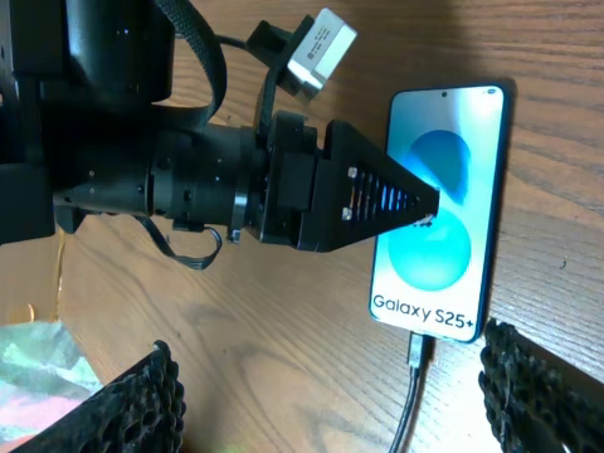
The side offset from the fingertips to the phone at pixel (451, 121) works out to 8.2 cm right.
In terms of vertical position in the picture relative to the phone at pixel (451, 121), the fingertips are further down.
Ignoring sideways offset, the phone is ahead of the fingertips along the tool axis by 18.7 cm.
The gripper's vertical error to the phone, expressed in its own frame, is 2.4 cm up.
